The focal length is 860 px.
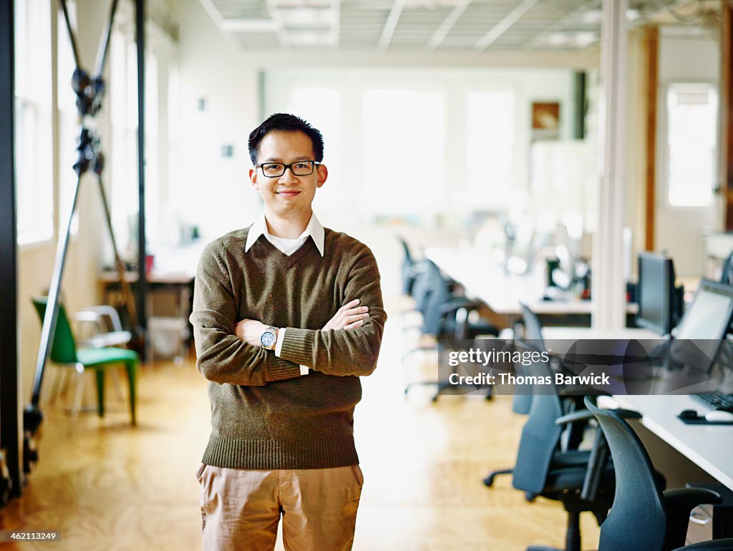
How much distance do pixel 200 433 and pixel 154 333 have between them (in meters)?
2.47

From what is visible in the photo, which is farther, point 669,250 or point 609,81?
point 669,250

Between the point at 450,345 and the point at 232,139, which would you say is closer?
the point at 450,345

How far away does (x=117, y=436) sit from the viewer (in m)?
5.09

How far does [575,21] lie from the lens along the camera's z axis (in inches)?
353

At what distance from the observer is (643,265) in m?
4.42

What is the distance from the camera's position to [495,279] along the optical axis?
6.84 m

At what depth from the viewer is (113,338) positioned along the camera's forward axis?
582 centimetres

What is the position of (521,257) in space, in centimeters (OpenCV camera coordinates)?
(135, -15, 747)

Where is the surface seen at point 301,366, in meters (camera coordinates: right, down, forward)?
(-0.14, 0.20, 1.88)

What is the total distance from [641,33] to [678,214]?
2.36 meters

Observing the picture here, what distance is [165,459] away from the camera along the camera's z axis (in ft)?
15.1

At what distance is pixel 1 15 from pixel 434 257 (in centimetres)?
571

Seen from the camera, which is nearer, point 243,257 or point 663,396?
point 243,257

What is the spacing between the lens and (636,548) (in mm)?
2121

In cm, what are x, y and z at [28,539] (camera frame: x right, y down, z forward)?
(-137, 107, 347)

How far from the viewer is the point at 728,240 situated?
9492mm

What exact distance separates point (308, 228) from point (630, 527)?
1107mm

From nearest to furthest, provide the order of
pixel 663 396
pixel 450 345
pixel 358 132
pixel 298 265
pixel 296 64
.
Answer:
1. pixel 298 265
2. pixel 663 396
3. pixel 450 345
4. pixel 296 64
5. pixel 358 132

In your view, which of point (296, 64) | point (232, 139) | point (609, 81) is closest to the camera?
point (609, 81)

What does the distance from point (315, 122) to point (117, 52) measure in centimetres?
610

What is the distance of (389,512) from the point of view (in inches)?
150

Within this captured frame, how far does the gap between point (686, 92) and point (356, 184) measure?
454 cm
